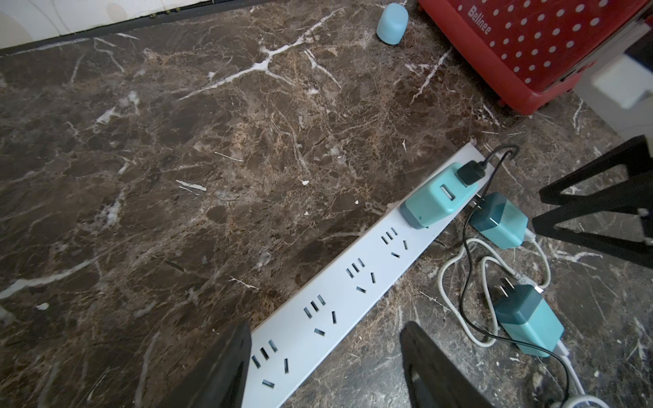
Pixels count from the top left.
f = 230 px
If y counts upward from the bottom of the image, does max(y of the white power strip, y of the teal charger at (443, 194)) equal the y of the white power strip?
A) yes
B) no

B) no

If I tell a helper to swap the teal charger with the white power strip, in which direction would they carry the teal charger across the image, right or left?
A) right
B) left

B) left

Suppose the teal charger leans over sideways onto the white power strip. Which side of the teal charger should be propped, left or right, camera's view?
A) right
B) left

B) left

